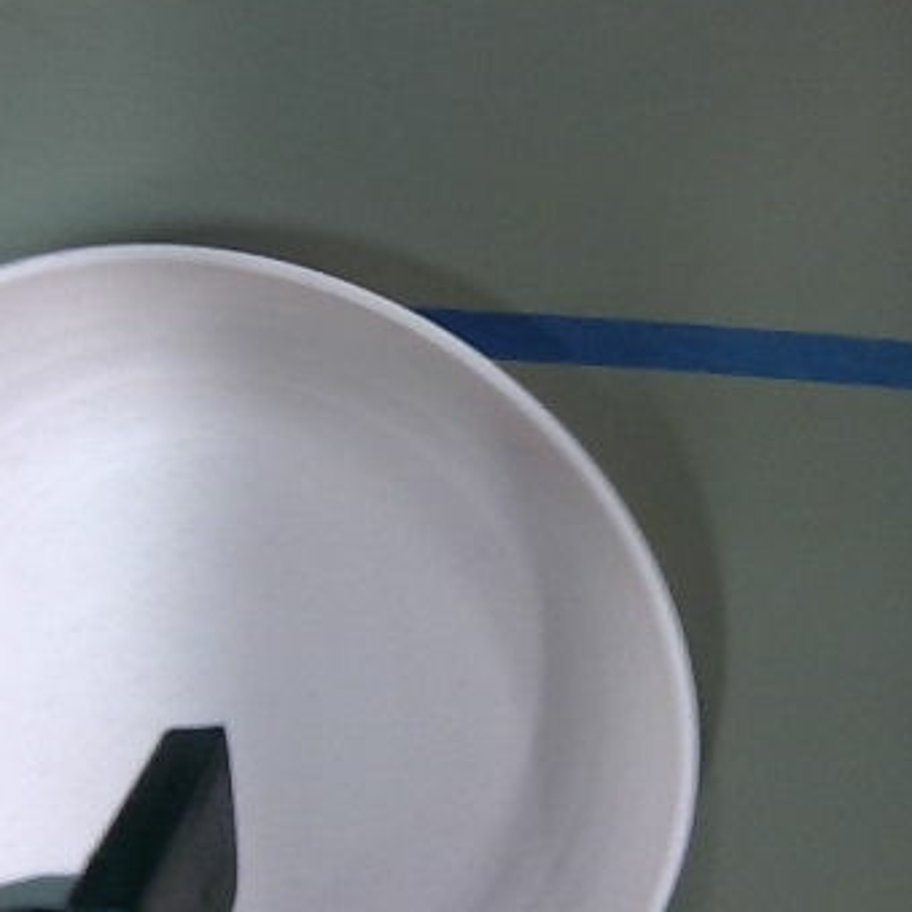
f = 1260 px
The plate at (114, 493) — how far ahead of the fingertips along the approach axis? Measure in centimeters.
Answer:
10.2 cm
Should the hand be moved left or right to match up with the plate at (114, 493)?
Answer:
left
